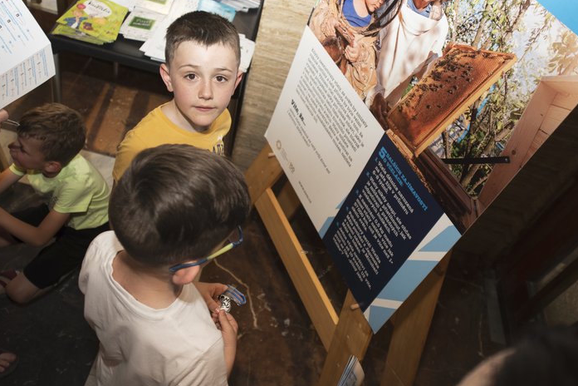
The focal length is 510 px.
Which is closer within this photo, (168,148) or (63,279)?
(168,148)

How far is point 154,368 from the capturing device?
130 cm

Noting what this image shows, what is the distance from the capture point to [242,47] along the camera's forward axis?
2753 millimetres

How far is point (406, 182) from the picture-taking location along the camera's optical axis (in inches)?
61.9

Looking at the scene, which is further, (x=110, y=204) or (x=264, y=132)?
(x=264, y=132)

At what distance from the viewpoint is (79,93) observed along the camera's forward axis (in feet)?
11.8

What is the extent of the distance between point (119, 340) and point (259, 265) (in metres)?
1.55

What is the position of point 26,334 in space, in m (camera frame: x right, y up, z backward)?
(-1.21, -0.65, -2.38)

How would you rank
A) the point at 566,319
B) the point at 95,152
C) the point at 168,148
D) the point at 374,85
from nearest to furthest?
1. the point at 168,148
2. the point at 374,85
3. the point at 566,319
4. the point at 95,152

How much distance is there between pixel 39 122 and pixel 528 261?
2.50 metres

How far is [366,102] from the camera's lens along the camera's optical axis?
1.69m

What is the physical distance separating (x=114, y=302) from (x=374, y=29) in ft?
3.64

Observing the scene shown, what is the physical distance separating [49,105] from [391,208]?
5.01 feet

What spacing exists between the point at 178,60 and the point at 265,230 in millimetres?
1504

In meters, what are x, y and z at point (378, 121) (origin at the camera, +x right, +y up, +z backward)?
(0.29, 0.23, -1.65)

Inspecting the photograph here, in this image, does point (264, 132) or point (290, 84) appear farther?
point (264, 132)

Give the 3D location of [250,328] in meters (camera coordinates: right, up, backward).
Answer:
(-0.20, -0.69, -2.63)

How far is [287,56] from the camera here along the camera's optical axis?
2.49 metres

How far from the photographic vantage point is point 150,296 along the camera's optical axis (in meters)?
1.25

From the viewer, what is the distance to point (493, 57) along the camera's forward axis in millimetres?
1241

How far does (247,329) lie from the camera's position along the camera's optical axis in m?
2.62

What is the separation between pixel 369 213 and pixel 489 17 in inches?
30.8

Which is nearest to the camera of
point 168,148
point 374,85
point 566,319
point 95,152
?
point 168,148
